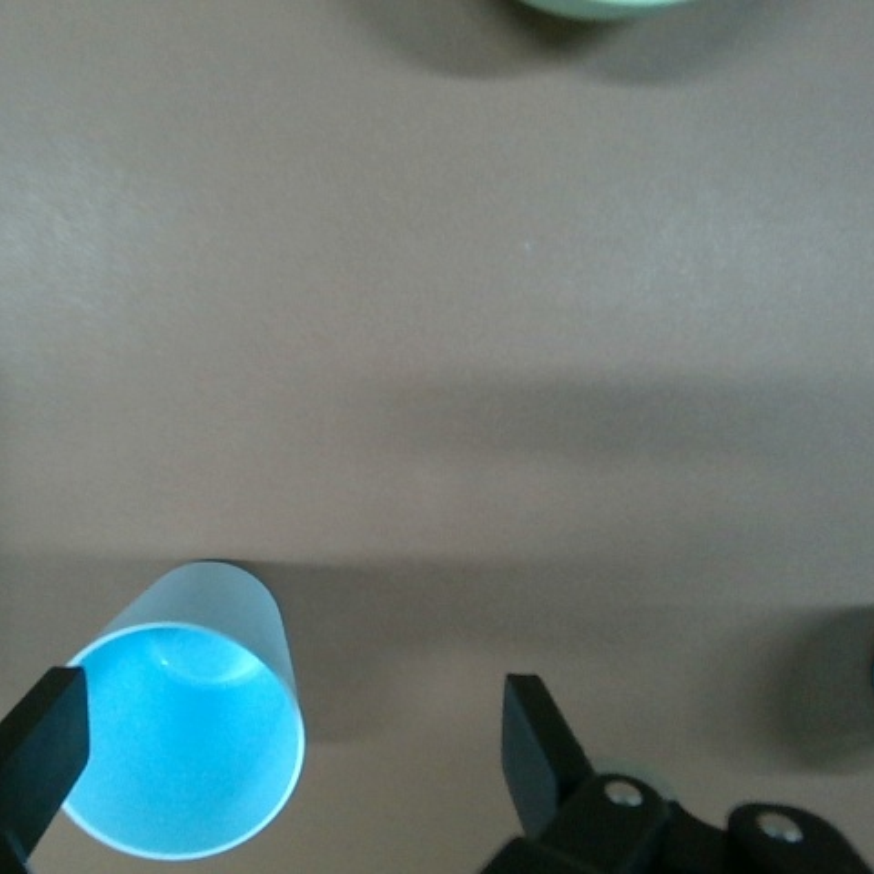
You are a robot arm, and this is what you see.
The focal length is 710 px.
the cup at (195, 720) lateral side = left
tool-frame up/down offset to the cup at (195, 720) = 5.0 cm down
fingertips to the cup at (195, 720) along approach axis = 9.7 cm
